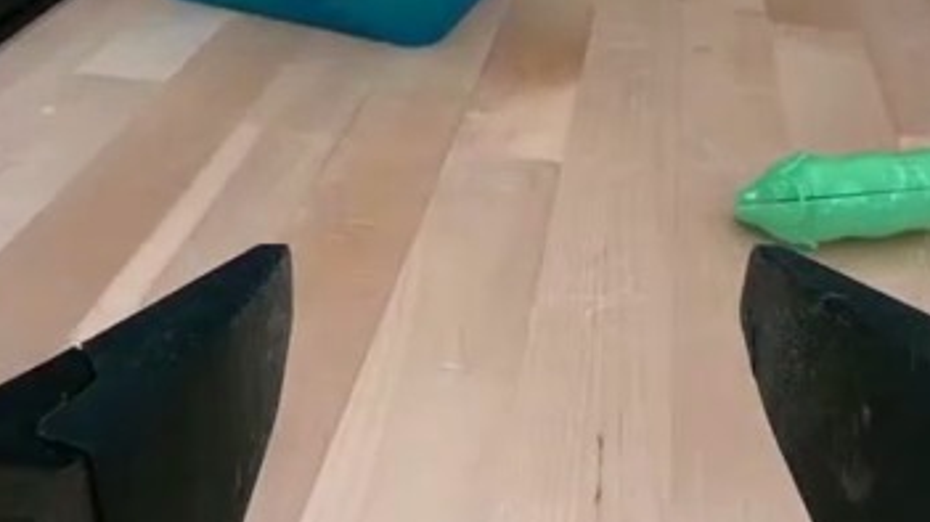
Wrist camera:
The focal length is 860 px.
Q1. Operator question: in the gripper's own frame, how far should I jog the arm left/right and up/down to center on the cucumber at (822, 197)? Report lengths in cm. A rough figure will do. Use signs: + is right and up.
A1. (12, -7)

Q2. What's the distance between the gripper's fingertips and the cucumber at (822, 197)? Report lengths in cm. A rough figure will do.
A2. 23

